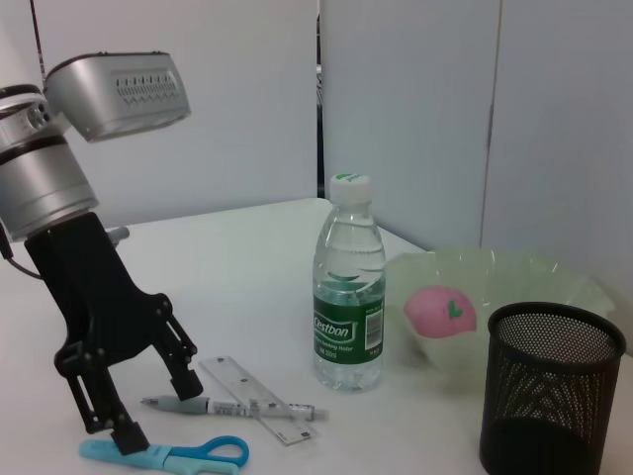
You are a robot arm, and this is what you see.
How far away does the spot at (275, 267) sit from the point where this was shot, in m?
0.759m.
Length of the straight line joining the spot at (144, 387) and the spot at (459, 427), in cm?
26.1cm.
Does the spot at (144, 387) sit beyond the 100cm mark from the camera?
No.
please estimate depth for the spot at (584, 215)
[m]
0.582m.
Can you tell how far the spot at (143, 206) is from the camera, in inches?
37.2in.
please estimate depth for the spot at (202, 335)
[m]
0.596m.
